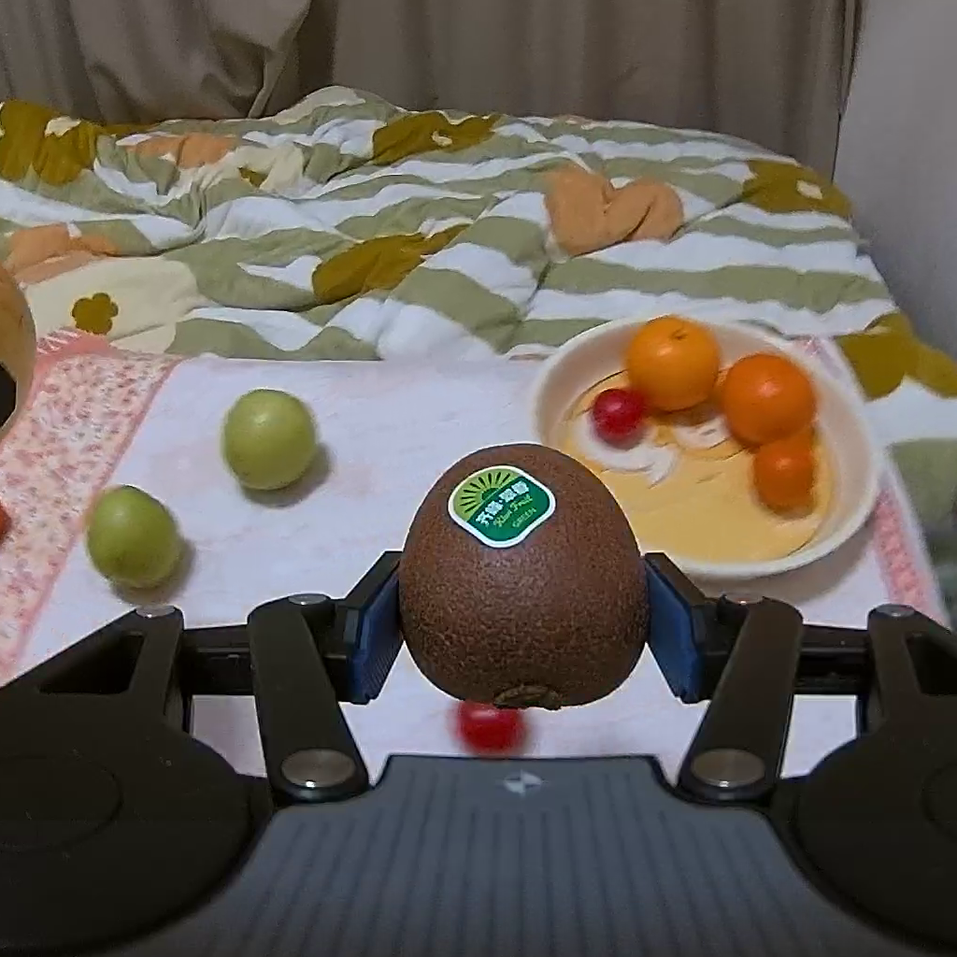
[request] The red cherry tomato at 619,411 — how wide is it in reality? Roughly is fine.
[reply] 3cm
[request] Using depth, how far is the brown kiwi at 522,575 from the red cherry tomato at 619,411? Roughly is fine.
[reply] 28cm
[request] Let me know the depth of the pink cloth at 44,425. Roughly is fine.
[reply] 41cm
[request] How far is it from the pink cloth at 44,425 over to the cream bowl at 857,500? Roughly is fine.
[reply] 51cm
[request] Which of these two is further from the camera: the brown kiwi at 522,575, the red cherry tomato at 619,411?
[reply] the red cherry tomato
